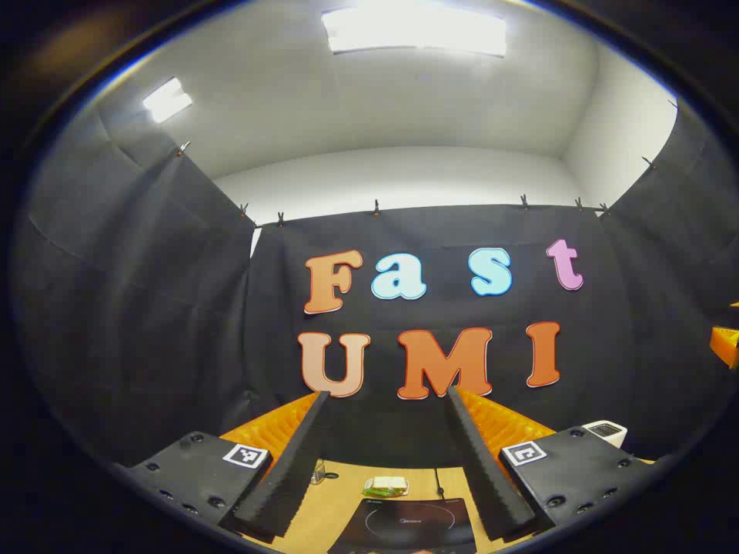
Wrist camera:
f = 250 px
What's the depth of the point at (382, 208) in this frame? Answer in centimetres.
It's roughly 117.6 cm from the lens.
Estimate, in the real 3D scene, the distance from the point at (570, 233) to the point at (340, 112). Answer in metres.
Straight line: 2.545 m.
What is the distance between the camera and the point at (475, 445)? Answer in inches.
Looks like 2.8 in.
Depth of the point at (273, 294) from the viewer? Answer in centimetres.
About 104.9 cm.
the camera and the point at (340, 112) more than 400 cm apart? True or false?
False.
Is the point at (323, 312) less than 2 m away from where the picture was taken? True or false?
True.
